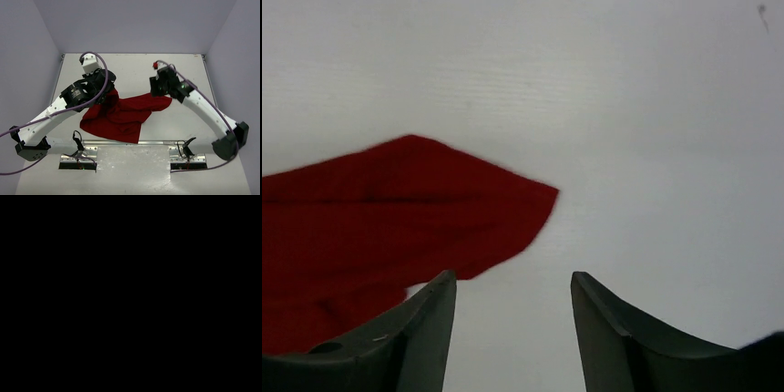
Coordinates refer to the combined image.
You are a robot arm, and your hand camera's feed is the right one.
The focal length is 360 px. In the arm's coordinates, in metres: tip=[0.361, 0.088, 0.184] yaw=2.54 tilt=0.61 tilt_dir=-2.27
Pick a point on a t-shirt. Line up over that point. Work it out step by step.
T-shirt: at (358, 225)
Spot straight below the gripper: (494, 198)
Offset right in the image: about -0.126 m
Offset up in the image: about -0.023 m
Image right, in the arm's axes = (cos(yaw), sin(yaw)) = (cos(2.54), sin(2.54)) = (-0.824, 0.566)
Image up, in the arm's axes = (-sin(yaw), cos(yaw)) = (-0.566, -0.824)
Move = offset right * image right + offset up * image up = -0.126 * (-0.824, 0.566) + (-0.023) * (-0.566, -0.824) = (0.117, -0.052) m
Target = tip + move = (0.361, 0.088) + (0.117, -0.052) = (0.478, 0.036) m
Distance to move = sqrt(0.117^2 + (-0.052)^2) = 0.128 m
Already lined up (within 0.02 m)? 0.128 >= 0.02, so no
